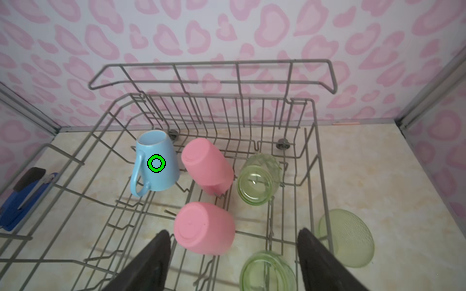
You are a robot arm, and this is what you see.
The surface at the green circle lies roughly 10.7 in from the fingertips.
